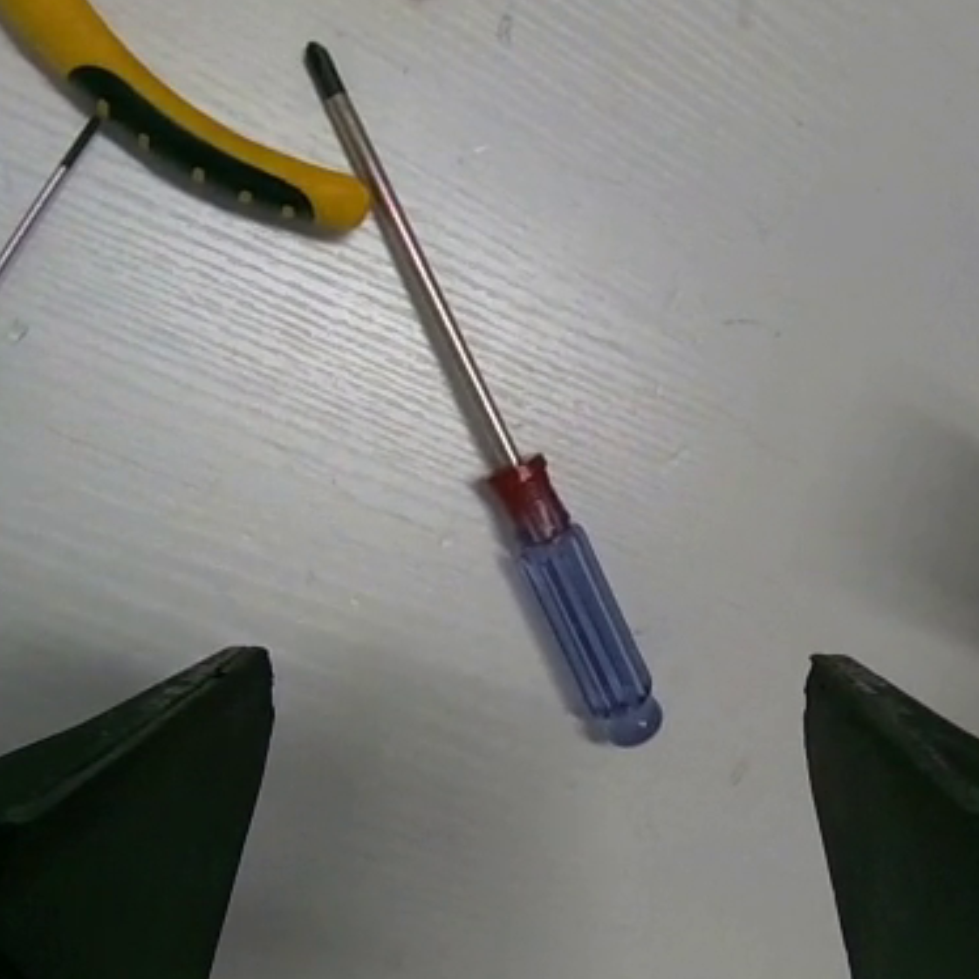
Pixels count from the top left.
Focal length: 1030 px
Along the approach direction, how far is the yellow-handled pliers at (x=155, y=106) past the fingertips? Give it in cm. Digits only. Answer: 11.0
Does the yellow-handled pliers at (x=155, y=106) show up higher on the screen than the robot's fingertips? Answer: yes
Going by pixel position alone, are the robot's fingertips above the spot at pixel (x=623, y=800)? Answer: yes
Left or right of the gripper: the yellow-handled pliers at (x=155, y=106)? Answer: left
